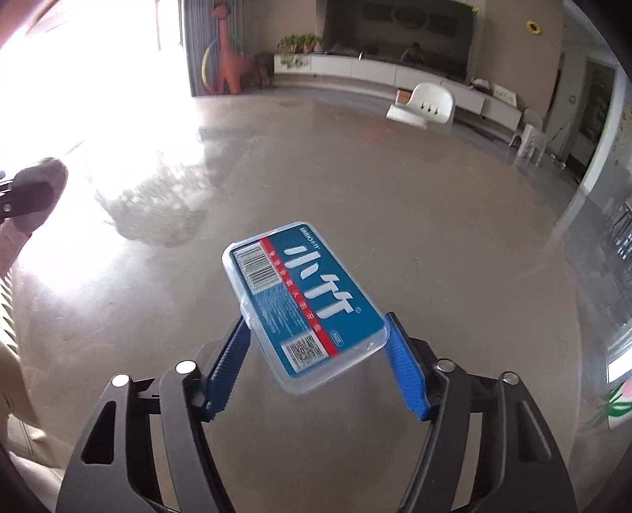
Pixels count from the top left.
The point at 153,218 — depth? Use a full sentence.
=> The estimated depth of the point at 153,218 from the camera is 225 mm.
Find the floor and give the pixel.
=> 454,221
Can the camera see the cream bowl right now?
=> no
